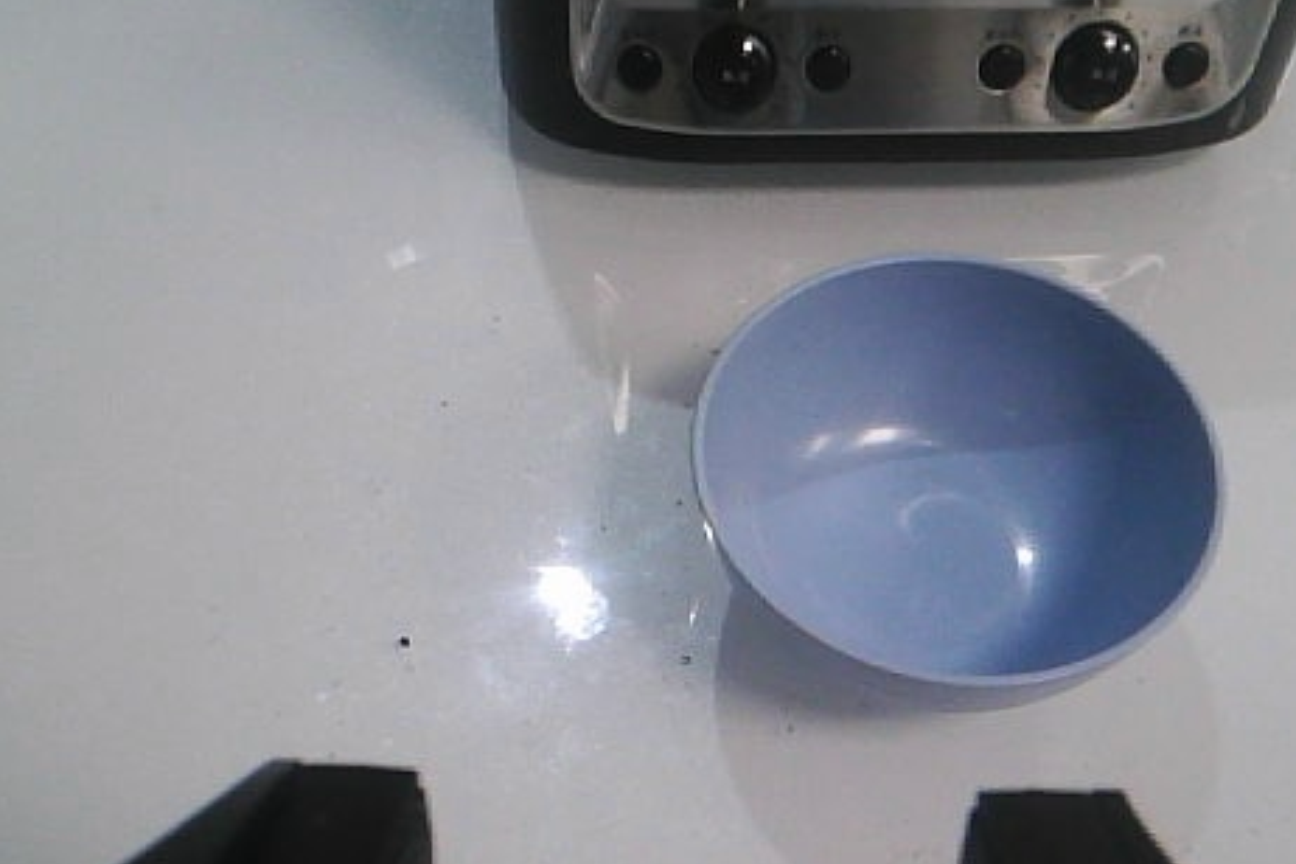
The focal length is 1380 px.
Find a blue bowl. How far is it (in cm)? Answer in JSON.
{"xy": [960, 475], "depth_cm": 40.4}
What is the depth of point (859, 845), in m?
0.352
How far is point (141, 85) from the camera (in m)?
0.495
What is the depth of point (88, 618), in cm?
38.2
